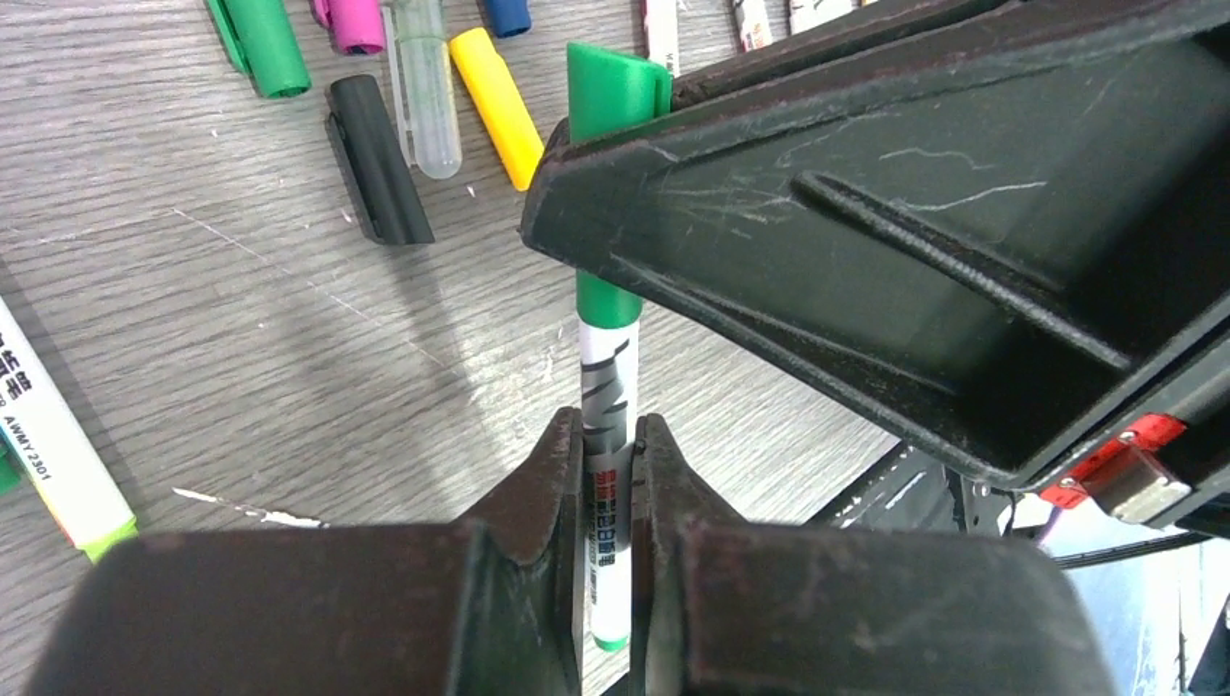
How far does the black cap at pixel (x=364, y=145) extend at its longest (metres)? 0.039
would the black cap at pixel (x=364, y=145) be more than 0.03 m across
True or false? false
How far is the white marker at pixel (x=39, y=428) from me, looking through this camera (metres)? 0.116
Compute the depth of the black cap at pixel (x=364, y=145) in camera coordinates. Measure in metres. 0.147
